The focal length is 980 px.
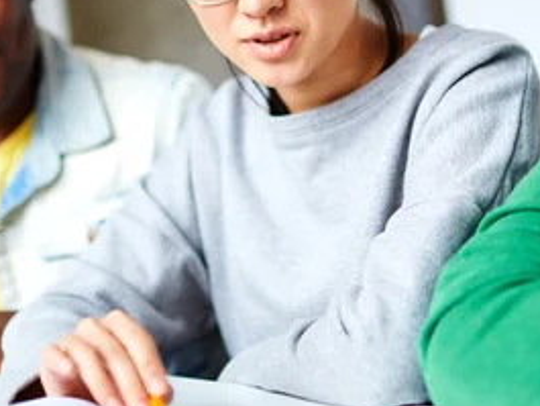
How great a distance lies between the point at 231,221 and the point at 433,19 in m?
3.72

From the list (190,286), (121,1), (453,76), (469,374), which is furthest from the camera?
(121,1)

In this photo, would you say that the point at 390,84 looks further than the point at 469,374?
Yes

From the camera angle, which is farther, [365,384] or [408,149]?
[408,149]

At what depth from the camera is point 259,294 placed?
1.26 meters

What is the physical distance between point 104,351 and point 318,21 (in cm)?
47

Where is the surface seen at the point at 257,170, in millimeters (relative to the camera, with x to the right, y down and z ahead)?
(-16, -43, 1283)

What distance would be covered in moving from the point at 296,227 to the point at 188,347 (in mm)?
279

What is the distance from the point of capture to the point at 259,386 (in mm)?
975

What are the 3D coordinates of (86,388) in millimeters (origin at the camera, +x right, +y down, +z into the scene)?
(-172, 174, 918)

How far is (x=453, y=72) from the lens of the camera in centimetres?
112

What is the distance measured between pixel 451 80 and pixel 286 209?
0.27m

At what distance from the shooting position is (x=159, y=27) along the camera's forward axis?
4.28 m

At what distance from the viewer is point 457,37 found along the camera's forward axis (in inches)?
46.8

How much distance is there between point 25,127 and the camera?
73.2 inches

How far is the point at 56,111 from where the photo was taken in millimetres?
1799

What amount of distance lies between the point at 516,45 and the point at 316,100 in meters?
0.26

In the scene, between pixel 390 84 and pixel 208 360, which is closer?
pixel 390 84

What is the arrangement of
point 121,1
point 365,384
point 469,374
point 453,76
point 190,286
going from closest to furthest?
point 469,374
point 365,384
point 453,76
point 190,286
point 121,1

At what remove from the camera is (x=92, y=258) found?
4.20 ft

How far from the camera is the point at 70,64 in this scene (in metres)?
1.87

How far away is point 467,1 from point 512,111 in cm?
113

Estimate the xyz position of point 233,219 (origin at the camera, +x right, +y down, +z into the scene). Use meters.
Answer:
(-0.05, 0.02, 1.28)
